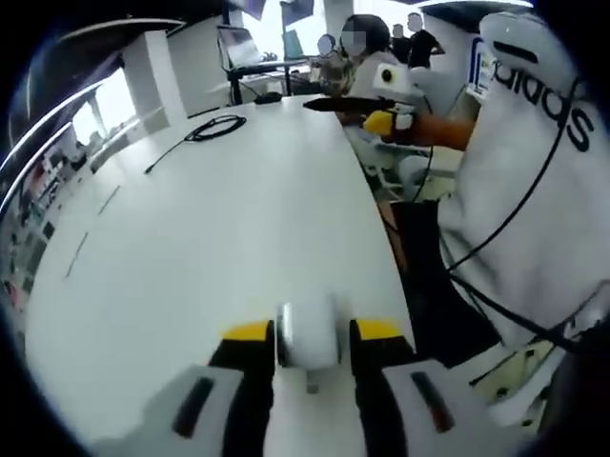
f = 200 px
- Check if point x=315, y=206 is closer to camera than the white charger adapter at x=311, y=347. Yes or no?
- No.
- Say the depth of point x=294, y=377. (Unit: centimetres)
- 10.9 centimetres.
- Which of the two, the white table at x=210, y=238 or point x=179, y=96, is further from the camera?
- Point x=179, y=96.
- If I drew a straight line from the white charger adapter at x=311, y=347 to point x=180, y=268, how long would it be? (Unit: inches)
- 6.3 inches.
